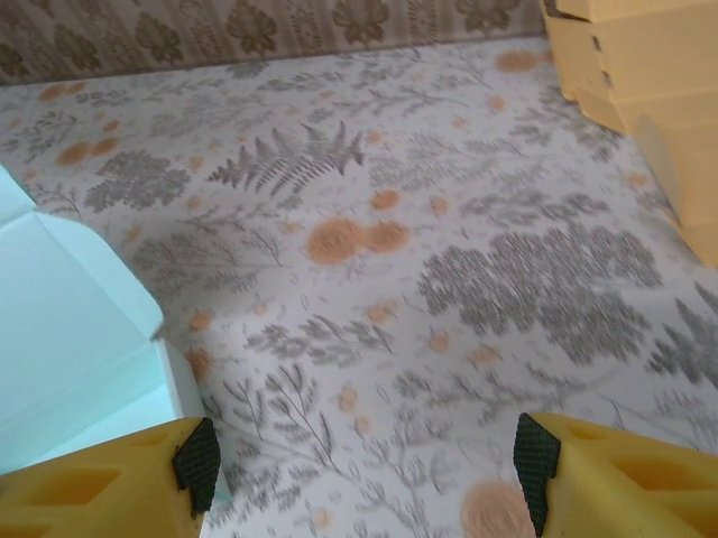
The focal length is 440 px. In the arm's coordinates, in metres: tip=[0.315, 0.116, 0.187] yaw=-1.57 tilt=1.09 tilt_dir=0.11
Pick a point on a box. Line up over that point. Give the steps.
Box: pixel (67, 336)
Where the gripper would land: (433, 526)
Offset right in the picture ~ -0.202 m
Offset up in the picture ~ 0.097 m
Picture right, in the arm's axes = (cos(yaw), sin(yaw)) = (cos(-1.57), sin(-1.57)) = (0.001, -1.000)
Picture up, in the arm's axes = (-sin(yaw), cos(yaw)) = (1.000, 0.001)
Move = offset right * picture right + offset up * picture up = -0.202 * (0.001, -1.000) + 0.097 * (1.000, 0.001) = (0.097, 0.202) m
New position = tip + move = (0.315, 0.116) + (0.097, 0.202) = (0.412, 0.318) m
Distance to move = sqrt(0.097**2 + 0.202**2) = 0.224 m
Already lined up (within 0.02 m)? 0.224 >= 0.02, so no
